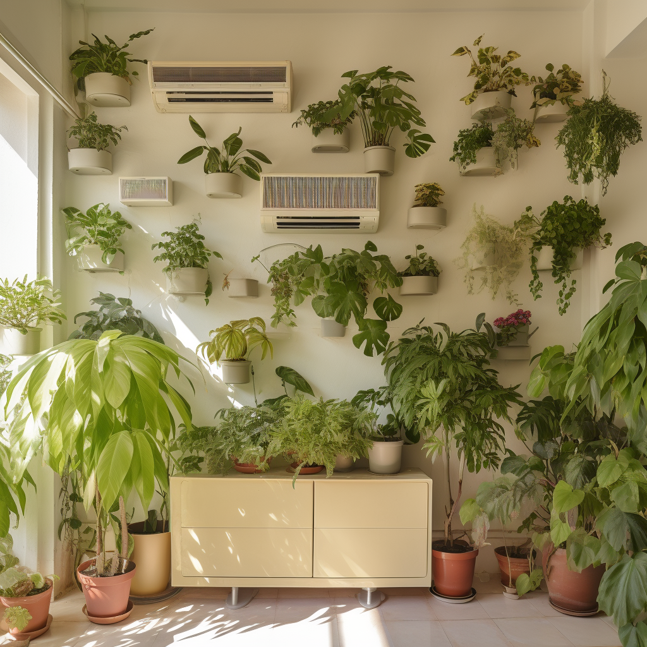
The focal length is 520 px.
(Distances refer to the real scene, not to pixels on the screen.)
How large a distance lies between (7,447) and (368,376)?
1978mm

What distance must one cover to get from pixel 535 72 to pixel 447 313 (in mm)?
1612

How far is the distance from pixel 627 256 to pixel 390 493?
5.42 ft

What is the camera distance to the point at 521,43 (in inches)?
127

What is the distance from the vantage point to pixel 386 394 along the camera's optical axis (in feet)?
10.1

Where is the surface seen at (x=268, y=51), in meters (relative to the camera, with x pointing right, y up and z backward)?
(-0.35, 1.70, -3.22)

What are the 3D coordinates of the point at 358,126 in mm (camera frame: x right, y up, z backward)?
(219, 1231, -3221)

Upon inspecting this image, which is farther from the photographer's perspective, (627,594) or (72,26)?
(72,26)

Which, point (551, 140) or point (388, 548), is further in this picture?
point (551, 140)

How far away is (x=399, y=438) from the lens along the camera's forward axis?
299 cm

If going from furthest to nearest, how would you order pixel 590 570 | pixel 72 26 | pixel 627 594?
pixel 72 26
pixel 590 570
pixel 627 594

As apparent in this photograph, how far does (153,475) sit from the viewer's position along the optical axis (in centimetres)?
233

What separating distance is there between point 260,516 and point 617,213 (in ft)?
9.04

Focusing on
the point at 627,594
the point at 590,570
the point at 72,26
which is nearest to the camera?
the point at 627,594

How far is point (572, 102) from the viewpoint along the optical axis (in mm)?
3094

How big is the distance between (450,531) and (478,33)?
305 centimetres

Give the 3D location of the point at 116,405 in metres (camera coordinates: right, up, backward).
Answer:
(-0.87, -0.34, -2.17)

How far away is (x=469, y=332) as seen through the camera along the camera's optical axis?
3215 mm

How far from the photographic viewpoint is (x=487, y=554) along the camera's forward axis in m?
3.18

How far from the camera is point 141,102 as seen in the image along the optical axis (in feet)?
10.6

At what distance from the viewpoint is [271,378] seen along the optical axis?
3.24 m

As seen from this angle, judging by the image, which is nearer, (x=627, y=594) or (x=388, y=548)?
(x=627, y=594)

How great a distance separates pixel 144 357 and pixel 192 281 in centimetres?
77
